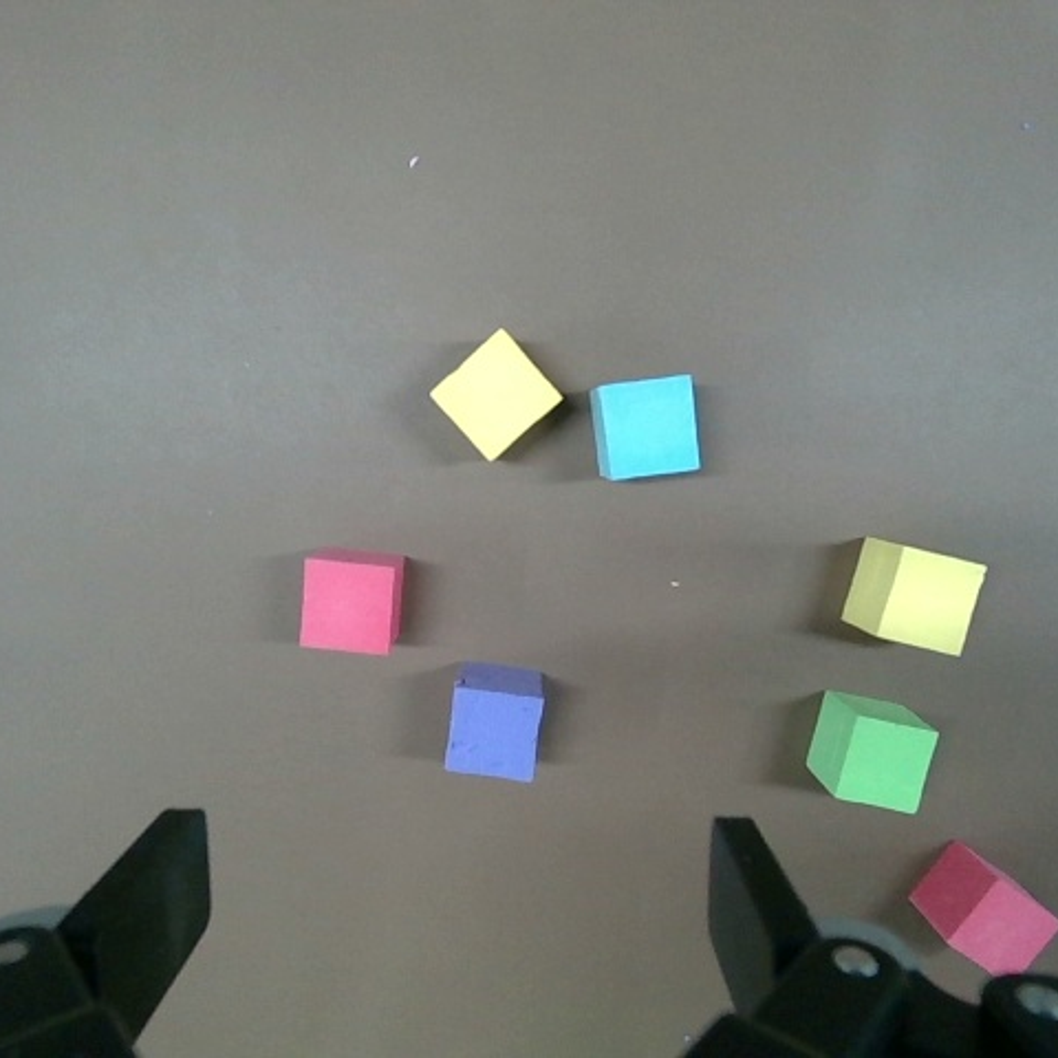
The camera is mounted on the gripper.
Give me the range from the camera to the green block seen at column 871, row 750. Use mm.
=> Approximately 578 millimeters
Can the hand, opened 30 millimeters, get around the yellow foam cube seen at column 499, row 395?
=> No
Give the depth of the yellow foam cube seen at column 499, row 395 relative to the camera. Use mm.
=> Approximately 547 millimeters
How far is the yellow foam cube seen at column 499, row 395 to the green block seen at column 871, row 750? Use mm.
=> Approximately 346 millimeters
